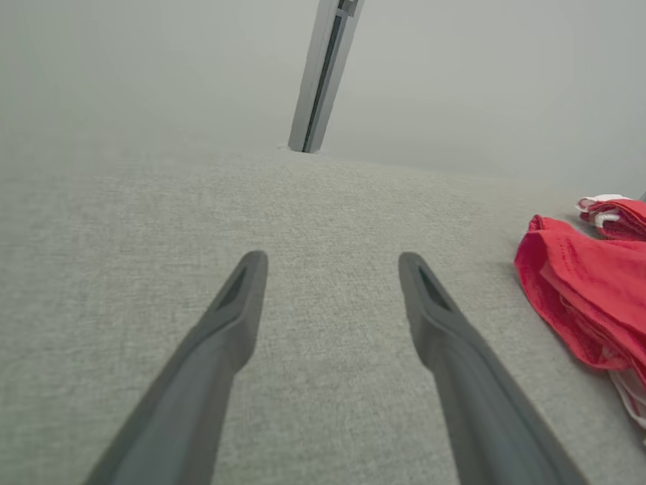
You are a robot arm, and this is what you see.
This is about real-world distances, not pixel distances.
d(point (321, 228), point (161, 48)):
44.6 centimetres
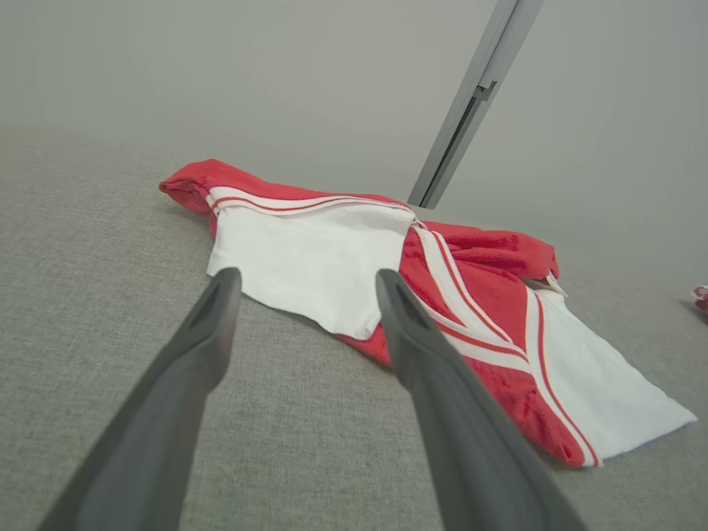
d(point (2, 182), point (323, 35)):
51.2 centimetres
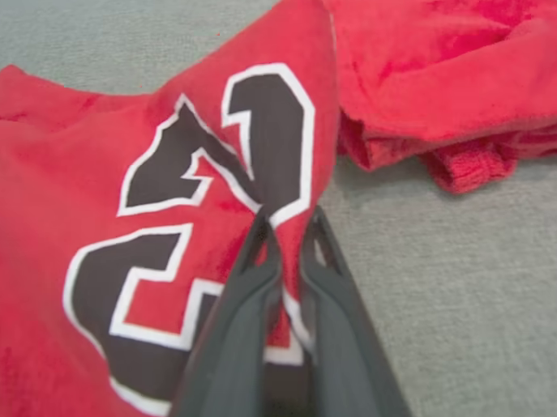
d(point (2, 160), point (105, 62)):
11.2 centimetres
